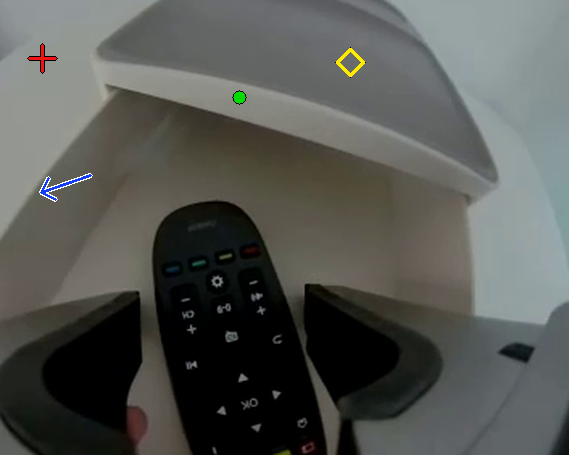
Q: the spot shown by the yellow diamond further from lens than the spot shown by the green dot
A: yep
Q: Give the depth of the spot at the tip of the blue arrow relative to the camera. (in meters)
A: 0.063
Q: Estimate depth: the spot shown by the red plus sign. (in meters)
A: 0.137
